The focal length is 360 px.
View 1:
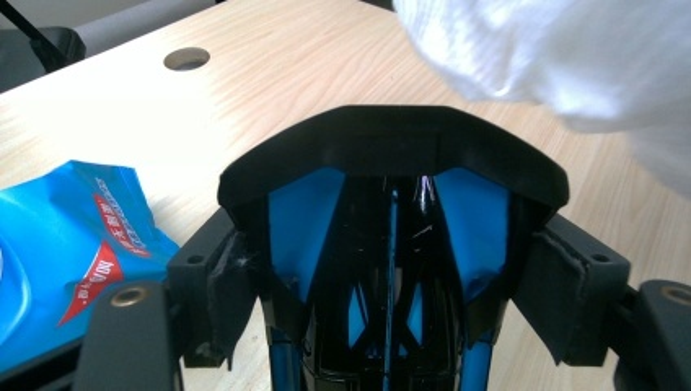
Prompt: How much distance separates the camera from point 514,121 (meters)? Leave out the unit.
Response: 0.34

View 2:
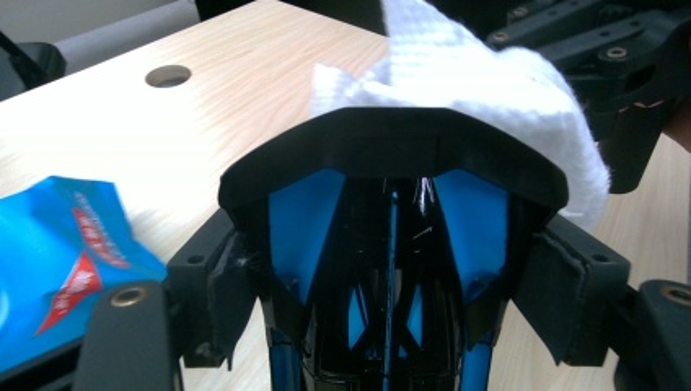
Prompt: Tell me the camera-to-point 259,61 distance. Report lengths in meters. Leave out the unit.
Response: 0.43

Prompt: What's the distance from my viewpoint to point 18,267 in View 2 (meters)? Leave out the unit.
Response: 0.16

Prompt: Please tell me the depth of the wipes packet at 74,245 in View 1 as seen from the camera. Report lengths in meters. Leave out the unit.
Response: 0.16

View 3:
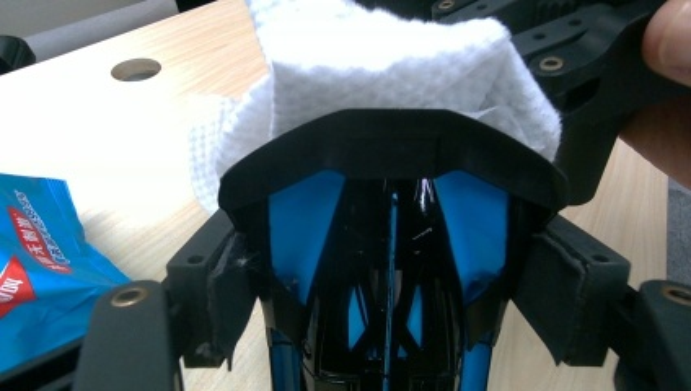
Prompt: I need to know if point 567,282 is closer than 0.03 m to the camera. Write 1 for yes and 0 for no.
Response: 0

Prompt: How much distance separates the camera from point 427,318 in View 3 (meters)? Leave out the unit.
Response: 0.08

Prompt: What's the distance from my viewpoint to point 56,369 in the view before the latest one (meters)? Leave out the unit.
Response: 0.06

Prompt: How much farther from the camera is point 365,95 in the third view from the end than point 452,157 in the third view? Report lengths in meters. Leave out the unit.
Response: 0.29

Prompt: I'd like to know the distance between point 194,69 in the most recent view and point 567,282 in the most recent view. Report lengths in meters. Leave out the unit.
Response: 0.42

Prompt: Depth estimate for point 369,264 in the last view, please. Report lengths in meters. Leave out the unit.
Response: 0.08

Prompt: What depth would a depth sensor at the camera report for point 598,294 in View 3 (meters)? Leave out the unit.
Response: 0.06

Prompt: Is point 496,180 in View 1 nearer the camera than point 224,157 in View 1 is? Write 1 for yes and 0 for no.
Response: 1

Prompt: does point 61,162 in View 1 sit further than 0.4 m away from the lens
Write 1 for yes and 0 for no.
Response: 0

